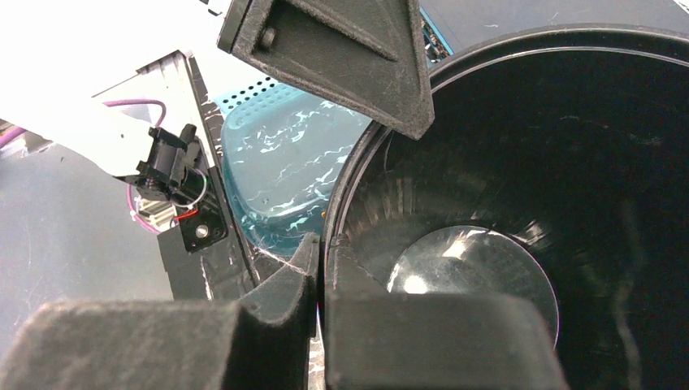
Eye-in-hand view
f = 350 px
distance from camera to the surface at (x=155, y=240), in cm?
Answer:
It's roughly 55.7 cm from the lens.
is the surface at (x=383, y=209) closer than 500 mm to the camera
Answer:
Yes
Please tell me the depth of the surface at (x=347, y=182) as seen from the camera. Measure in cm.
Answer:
15.6 cm.
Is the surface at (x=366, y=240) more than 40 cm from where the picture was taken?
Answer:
No
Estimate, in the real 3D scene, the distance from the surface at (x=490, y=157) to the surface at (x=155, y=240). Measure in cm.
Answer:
Best guess: 52.8 cm.
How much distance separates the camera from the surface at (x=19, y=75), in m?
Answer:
Its depth is about 0.313 m.
